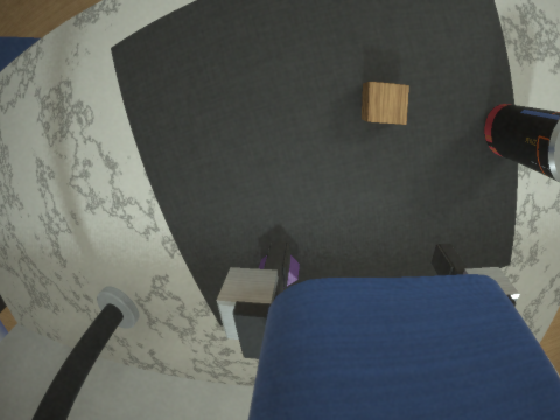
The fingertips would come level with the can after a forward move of 3.7 in.
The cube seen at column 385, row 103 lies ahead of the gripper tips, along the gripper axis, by 6.2 in.
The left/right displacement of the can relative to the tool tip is 7.0 in to the right.
